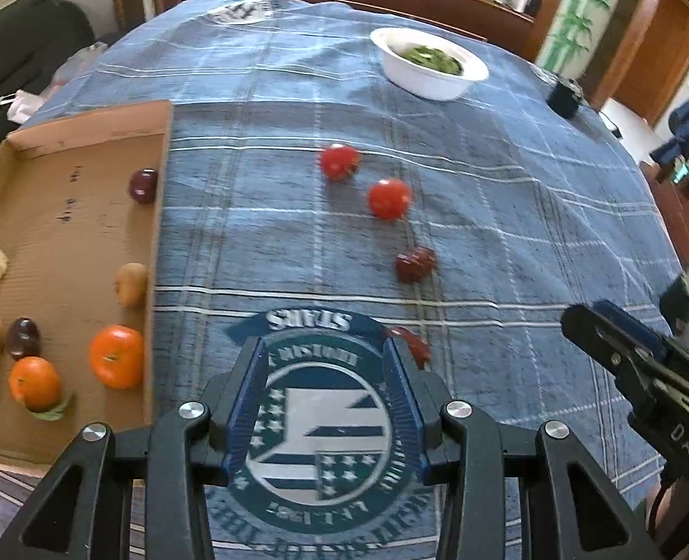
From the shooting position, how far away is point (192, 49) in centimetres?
36.4

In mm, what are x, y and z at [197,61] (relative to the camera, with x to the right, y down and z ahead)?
(-192, -286, 349)

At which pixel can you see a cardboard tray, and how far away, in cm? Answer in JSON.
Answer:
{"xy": [65, 227], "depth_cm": 20.1}

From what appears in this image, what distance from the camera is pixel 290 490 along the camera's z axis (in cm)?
15.7

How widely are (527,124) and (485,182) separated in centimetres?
18.7

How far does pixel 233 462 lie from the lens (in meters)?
0.07

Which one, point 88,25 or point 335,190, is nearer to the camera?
point 335,190

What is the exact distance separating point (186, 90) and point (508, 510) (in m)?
0.48

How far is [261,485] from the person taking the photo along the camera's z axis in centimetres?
15.6

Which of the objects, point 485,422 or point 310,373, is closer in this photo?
point 485,422

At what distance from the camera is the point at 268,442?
0.557 ft

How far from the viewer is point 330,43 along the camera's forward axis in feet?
1.34

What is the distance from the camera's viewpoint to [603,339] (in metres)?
0.12

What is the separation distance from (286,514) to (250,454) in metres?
0.04

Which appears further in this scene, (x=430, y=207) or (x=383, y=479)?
(x=430, y=207)

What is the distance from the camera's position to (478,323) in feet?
0.74

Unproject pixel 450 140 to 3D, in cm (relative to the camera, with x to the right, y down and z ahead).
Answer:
(11.4, -14.5, 32.5)

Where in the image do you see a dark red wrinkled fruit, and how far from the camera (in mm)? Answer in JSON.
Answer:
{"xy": [413, 265], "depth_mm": 225}

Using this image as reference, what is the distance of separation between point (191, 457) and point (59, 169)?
318 millimetres
